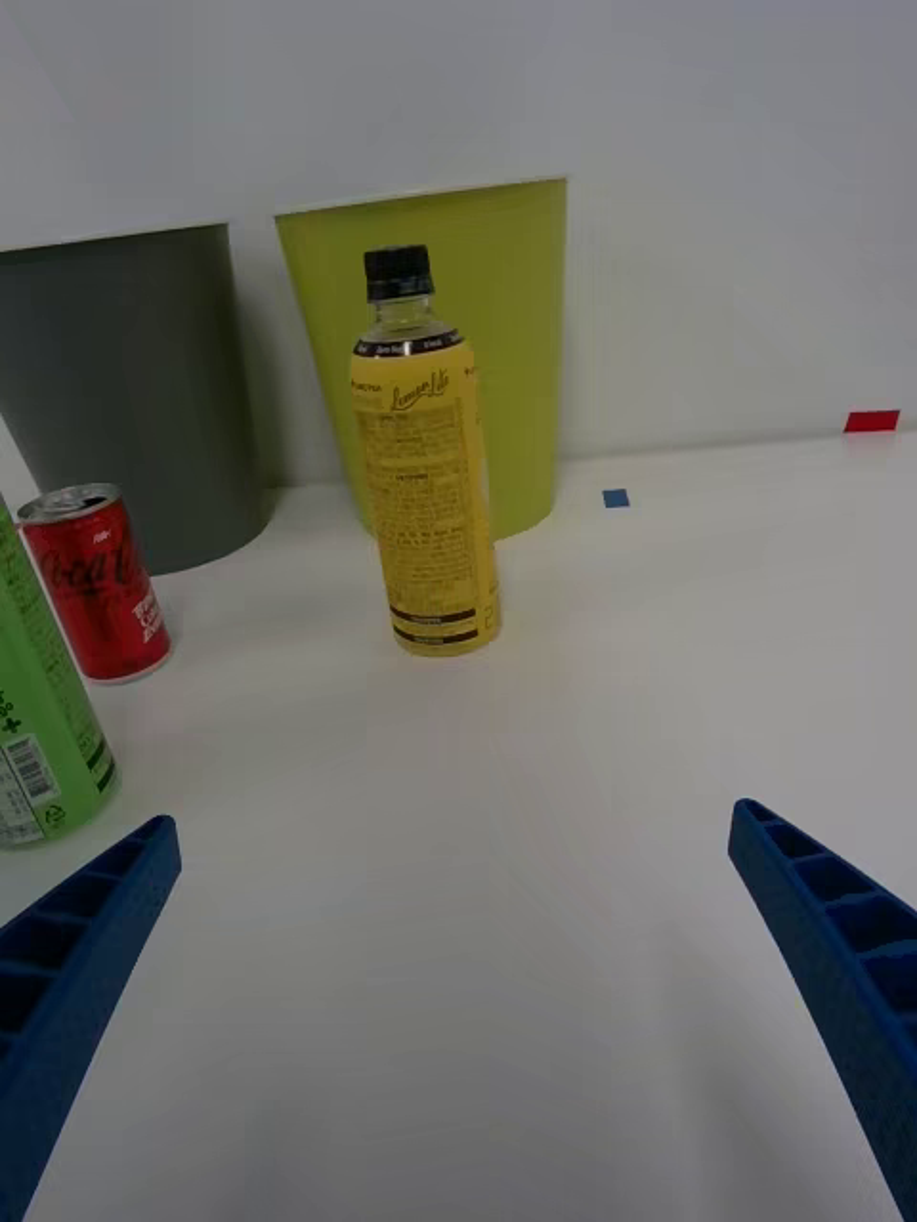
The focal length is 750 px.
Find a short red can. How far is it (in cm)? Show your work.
Position in the image: (100, 583)
Edge pixels: (61, 490), (136, 676)
Span in pixels = √((136 − 61)² + (676 − 490)²) = 201 px
Real span ≈ 11.1 cm
Depth = focal length × real span / span in pixels = 750 × 11.1 / 201 = 41.4 cm
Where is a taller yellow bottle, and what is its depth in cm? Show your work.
Position in the image: (426, 480)
Edge pixels: (400, 270), (445, 655)
Span in pixels = √((445 − 400)² + (655 − 270)²) = 388 px
Real span ≈ 19.5 cm
Depth = focal length × real span / span in pixels = 750 × 19.5 / 388 = 37.7 cm
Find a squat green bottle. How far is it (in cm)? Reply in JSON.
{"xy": [39, 709], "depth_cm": 29.8}
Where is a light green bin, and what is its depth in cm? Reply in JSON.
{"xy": [490, 304], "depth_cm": 45.8}
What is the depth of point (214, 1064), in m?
0.230
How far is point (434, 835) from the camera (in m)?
0.303
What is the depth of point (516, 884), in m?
0.277
